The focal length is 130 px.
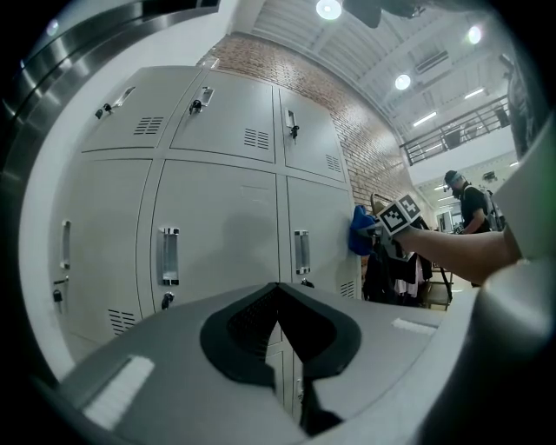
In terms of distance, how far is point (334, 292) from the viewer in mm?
342

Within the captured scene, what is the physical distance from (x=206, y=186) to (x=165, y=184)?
0.288 ft

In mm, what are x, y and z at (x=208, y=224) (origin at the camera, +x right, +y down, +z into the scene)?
(-138, 7, 243)

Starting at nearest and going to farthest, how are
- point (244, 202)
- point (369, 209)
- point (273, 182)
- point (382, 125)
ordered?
point (244, 202)
point (273, 182)
point (369, 209)
point (382, 125)

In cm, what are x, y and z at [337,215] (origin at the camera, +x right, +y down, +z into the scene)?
(19.0, -2.0, 40.0)

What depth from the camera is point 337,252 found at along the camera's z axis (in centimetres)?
37.2

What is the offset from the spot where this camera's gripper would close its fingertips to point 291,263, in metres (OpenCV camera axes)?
(0.023, 0.048, 0.193)

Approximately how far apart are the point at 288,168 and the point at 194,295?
378 millimetres

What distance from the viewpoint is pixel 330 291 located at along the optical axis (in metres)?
0.338

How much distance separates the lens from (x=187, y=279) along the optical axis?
208mm

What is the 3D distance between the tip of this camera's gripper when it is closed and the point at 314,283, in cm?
25.4

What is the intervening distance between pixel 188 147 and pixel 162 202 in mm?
142

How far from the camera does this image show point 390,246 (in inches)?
11.00

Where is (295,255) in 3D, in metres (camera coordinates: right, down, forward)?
(0.042, 0.083, 0.311)

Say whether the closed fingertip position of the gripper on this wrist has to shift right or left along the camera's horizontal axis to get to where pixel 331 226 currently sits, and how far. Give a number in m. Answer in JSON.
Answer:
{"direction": "right", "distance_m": 0.152}

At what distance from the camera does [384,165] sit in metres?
2.000

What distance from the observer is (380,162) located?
1950 millimetres

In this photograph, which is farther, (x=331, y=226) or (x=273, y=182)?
(x=331, y=226)

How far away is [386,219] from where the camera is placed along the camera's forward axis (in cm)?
26.3

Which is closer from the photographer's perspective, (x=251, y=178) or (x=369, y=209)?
(x=251, y=178)

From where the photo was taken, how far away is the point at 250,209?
0.285 metres

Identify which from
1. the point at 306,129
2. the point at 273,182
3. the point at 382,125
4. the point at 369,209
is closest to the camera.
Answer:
the point at 273,182

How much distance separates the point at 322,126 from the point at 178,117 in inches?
20.81

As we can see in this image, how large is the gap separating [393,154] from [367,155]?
1.897 metres

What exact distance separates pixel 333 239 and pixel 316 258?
0.279 feet

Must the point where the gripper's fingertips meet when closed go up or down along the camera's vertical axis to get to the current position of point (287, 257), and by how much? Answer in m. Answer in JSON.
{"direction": "down", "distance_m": 0.033}

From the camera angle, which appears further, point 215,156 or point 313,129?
point 313,129
